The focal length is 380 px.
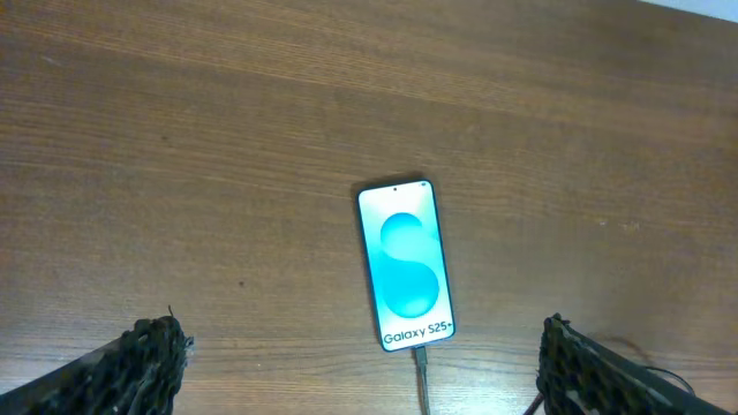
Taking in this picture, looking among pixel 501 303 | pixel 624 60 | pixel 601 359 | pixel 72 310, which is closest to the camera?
pixel 601 359

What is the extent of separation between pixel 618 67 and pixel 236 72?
409mm

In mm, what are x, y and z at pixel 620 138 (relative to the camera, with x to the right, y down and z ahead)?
(281, -78, 416)

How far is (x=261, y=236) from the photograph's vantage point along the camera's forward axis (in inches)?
13.61

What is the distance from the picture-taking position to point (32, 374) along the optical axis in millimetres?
312

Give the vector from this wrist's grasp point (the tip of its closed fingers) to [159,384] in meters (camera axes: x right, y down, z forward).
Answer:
(-0.047, 0.006, -0.011)

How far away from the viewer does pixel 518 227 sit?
393mm

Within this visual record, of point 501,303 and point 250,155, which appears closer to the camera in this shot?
point 250,155

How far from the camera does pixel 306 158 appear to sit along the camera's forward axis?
0.353 m

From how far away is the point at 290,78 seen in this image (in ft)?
1.148

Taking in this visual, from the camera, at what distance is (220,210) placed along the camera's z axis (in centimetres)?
33.9

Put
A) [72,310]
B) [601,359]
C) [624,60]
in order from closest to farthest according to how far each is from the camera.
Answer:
[601,359]
[72,310]
[624,60]

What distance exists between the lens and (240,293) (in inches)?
13.48

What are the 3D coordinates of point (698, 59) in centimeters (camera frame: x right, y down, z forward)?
(38.5, -17.5, 43.5)

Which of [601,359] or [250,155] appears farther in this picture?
[250,155]

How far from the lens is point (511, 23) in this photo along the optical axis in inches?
15.41

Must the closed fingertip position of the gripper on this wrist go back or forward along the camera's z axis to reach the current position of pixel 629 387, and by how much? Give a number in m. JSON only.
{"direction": "back", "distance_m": 0.030}

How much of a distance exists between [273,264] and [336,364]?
0.373 feet

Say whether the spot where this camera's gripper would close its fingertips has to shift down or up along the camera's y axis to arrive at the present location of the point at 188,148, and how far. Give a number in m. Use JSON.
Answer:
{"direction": "up", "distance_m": 0.088}

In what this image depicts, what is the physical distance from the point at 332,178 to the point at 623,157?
0.327m

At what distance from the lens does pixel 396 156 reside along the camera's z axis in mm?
369

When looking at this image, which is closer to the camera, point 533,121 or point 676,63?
point 533,121

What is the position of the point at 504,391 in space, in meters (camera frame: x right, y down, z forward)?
(0.141, 0.192, 0.391)

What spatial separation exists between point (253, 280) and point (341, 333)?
9.8 cm

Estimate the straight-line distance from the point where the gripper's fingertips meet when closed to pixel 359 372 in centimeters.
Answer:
29.5

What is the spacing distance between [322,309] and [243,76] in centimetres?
22.9

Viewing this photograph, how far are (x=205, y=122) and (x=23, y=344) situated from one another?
24.0cm
